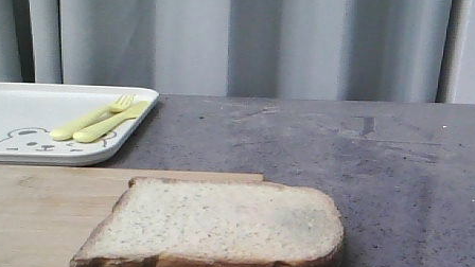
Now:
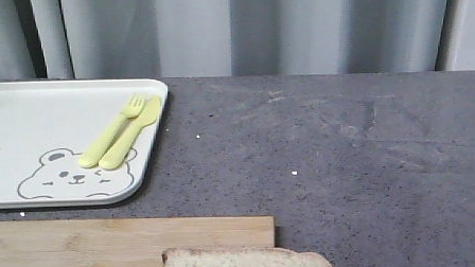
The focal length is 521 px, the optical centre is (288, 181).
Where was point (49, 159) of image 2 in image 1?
[18, 133]
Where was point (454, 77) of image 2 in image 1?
[455, 107]
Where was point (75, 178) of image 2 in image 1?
[44, 147]
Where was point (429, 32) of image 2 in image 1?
[429, 64]
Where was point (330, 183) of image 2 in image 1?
[327, 165]
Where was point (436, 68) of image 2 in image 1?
[436, 101]
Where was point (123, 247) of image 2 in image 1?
[85, 186]
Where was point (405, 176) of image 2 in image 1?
[410, 164]
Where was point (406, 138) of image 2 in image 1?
[409, 140]
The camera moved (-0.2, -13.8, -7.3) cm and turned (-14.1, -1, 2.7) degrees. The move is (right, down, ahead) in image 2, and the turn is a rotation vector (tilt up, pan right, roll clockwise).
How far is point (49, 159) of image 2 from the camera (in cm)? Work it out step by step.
Same point in image 1: (18, 133)
Lens distortion: small
Corrected for the turn = (18, 133) rotated by (14.1, 1, -2.7) degrees = (11, 13)
Shift in y = 13 - 159 = -146 px
Pixels from centre = 13 - 181 = -168 px
Depth = (focal length * move down - pixels from centre * move ahead) / shift = (521 * (-13.8) - (-168) * (-7.3)) / (-146) = (-7189.8 - 1226.4) / (-146) = -8416.2 / (-146) = 57.6 cm
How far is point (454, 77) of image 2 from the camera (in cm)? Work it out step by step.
Same point in image 1: (455, 107)
Lens distortion: small
Corrected for the turn = (455, 107) rotated by (14.1, 1, -2.7) degrees = (470, -41)
Shift in y = -41 - 77 = -118 px
Pixels from centre = -41 - 181 = -222 px
Depth = (focal length * move down - pixels from centre * move ahead) / shift = (521 * (-13.8) - (-222) * (-7.3)) / (-118) = (-7189.8 - 1620.6) / (-118) = -8810.4 / (-118) = 74.7 cm
